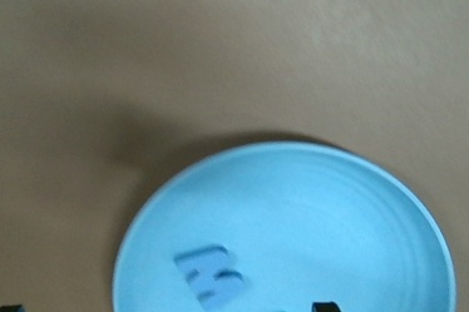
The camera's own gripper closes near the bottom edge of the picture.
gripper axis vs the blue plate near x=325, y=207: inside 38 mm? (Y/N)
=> N
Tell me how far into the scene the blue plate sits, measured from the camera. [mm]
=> 285 mm
